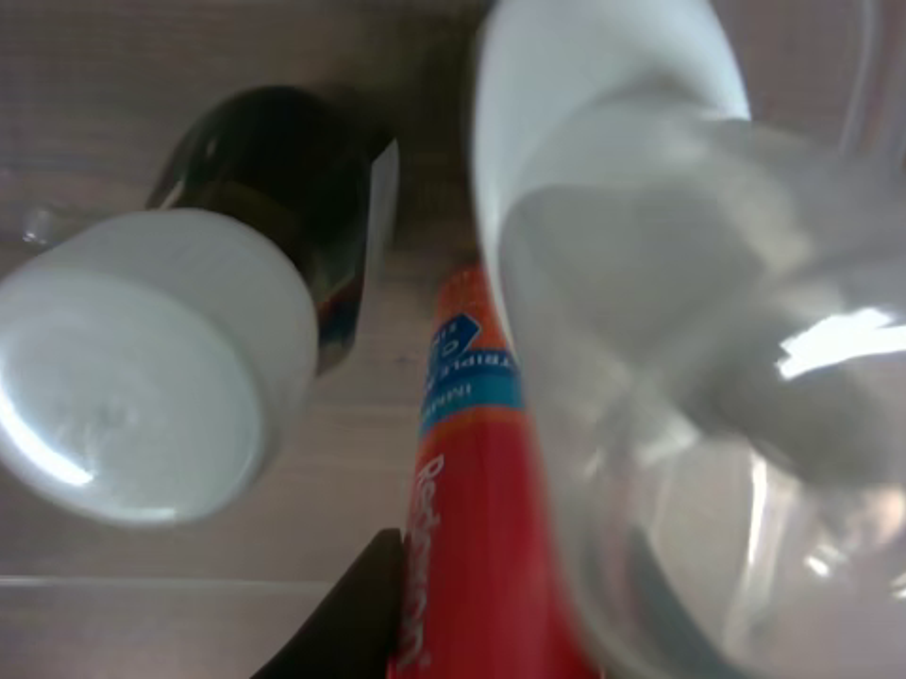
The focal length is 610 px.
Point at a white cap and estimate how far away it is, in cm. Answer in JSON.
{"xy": [142, 351], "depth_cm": 5.6}
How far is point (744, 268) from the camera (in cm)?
18.2
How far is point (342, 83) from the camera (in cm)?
15.4
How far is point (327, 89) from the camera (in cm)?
15.4
